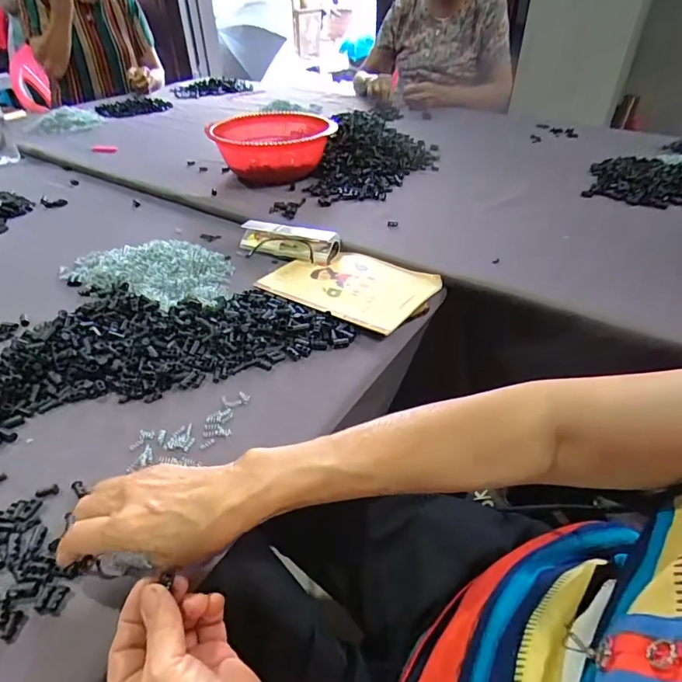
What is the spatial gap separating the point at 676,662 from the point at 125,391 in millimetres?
466

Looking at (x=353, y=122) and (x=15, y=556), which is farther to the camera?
(x=353, y=122)

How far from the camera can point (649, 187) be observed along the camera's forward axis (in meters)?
0.815

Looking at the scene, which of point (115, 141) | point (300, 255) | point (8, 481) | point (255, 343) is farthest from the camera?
point (115, 141)

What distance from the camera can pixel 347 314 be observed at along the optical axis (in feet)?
1.846

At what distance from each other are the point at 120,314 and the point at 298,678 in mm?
427

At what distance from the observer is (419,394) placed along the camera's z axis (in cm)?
87.3

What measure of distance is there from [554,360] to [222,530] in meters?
0.714

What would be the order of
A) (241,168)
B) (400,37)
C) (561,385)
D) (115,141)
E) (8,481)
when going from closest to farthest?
1. (561,385)
2. (8,481)
3. (241,168)
4. (115,141)
5. (400,37)

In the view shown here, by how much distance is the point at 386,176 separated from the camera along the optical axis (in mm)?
885

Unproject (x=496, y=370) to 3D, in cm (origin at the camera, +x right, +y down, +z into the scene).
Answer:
(28.7, 5.5, 84.7)

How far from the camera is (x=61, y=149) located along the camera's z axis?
3.791 ft

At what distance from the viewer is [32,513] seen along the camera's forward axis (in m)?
0.368

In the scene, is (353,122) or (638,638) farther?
(353,122)

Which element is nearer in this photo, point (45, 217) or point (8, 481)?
point (8, 481)

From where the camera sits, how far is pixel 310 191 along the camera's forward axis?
85.1 cm

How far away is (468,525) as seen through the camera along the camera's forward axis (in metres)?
0.423

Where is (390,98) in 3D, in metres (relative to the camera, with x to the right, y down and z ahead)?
(0.156, -0.768, 1.457)

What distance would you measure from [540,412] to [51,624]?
35.7 cm

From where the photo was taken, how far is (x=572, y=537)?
1.212 feet

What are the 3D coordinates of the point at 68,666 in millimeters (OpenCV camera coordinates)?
(-173, 207, 293)

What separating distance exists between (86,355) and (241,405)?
18.5 centimetres

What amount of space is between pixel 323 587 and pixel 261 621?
0.276 feet
